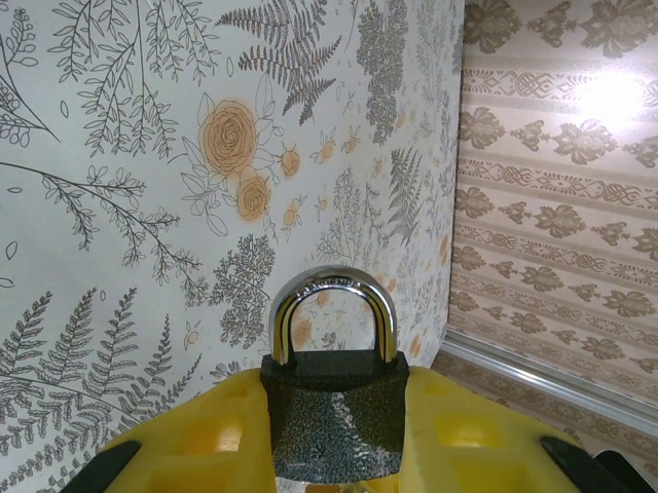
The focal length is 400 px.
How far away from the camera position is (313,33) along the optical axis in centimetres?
25.0

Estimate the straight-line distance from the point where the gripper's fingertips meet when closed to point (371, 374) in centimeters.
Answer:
1.1

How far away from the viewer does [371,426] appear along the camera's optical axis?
3.42 inches

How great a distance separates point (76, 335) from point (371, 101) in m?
0.271

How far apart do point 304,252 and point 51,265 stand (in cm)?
18.0

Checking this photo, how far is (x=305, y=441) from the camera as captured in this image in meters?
0.087

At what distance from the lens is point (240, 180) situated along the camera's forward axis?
23.2 centimetres

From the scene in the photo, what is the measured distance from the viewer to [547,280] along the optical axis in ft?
2.343

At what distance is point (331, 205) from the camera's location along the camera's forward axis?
0.329 m

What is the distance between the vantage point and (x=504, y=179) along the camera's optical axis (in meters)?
0.621

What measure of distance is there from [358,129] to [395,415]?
0.911 feet

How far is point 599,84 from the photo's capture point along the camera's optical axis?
0.468m

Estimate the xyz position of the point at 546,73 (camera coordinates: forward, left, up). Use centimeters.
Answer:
(48.9, -26.4, 21.4)

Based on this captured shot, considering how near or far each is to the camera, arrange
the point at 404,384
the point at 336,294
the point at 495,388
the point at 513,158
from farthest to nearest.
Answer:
1. the point at 495,388
2. the point at 513,158
3. the point at 336,294
4. the point at 404,384

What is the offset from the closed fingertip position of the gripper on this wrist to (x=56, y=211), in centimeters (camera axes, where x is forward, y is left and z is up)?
(5.9, 10.9, 4.8)

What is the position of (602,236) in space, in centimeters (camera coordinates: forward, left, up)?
(59.9, -40.9, 1.6)

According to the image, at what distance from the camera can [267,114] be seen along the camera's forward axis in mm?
236

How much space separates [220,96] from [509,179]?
52.8cm

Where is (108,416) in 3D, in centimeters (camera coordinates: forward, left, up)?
(20.0, 11.3, -8.5)

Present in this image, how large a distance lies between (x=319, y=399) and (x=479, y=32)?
0.543m

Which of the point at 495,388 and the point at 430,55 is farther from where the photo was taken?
the point at 495,388

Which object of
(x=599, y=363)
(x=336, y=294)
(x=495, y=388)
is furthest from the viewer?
(x=495, y=388)

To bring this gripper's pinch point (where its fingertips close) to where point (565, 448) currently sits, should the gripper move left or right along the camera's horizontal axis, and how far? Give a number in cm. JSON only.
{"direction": "right", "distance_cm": 3.3}

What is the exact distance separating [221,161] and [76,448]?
0.158m

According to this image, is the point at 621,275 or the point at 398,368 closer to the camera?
the point at 398,368

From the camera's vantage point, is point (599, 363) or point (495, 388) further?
point (495, 388)

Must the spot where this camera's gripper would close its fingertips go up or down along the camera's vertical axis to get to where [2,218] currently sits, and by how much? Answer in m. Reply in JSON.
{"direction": "up", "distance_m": 0.044}
